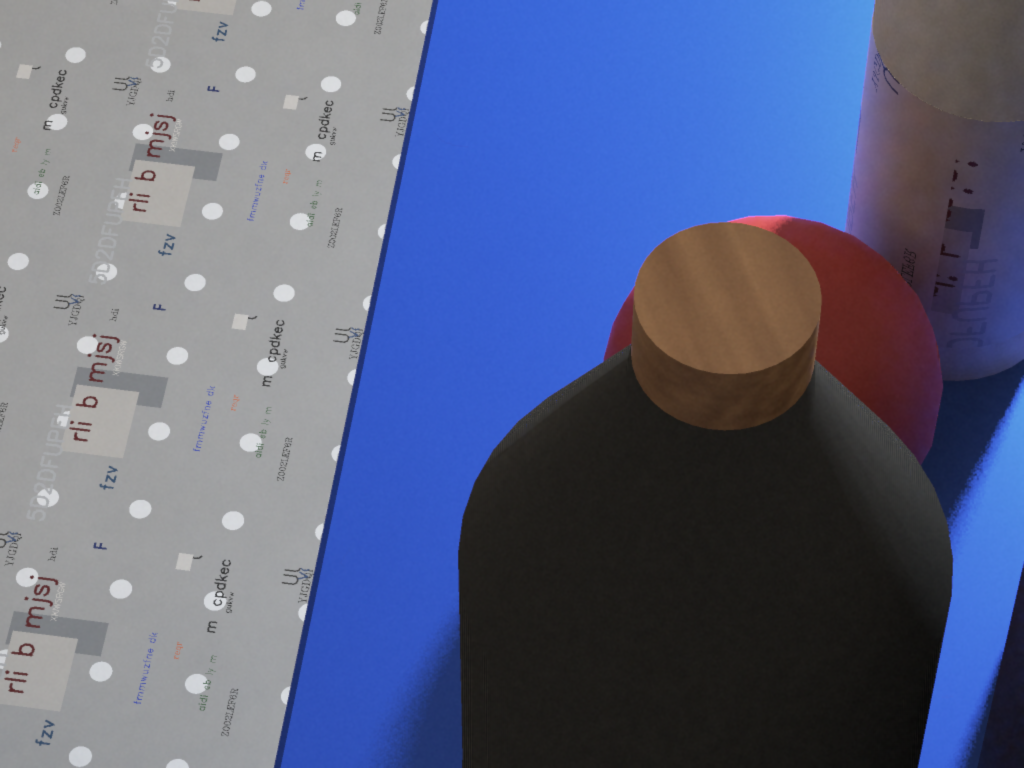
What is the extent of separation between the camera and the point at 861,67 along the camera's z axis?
1001mm

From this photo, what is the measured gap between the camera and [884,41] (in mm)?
856

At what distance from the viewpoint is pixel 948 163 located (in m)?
0.867

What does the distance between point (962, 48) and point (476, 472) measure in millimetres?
176

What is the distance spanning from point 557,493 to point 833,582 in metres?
0.049

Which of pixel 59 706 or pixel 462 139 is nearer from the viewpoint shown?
pixel 462 139

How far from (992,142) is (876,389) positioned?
65mm

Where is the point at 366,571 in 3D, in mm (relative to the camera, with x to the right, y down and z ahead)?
(-37, 47, 907)

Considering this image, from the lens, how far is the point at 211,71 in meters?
2.125

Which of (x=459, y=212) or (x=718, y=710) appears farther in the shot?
(x=459, y=212)

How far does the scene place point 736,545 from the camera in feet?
1.940

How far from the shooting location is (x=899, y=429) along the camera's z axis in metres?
0.864

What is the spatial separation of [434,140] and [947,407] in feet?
0.530

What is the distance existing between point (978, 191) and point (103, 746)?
1.073 meters

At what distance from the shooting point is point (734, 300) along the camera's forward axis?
57.2cm

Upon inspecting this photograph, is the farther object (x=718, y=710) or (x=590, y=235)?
(x=590, y=235)

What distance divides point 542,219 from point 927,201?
0.129 m

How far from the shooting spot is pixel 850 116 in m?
0.991

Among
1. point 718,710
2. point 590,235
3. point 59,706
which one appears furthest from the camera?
point 59,706

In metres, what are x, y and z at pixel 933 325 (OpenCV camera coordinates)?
(0.108, -0.015, 0.922)

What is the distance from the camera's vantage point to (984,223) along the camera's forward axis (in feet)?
2.900

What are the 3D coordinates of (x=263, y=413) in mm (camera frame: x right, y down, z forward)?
(-138, 16, 1987)

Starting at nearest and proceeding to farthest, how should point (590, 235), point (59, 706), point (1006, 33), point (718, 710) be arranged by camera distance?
1. point (718, 710)
2. point (1006, 33)
3. point (590, 235)
4. point (59, 706)
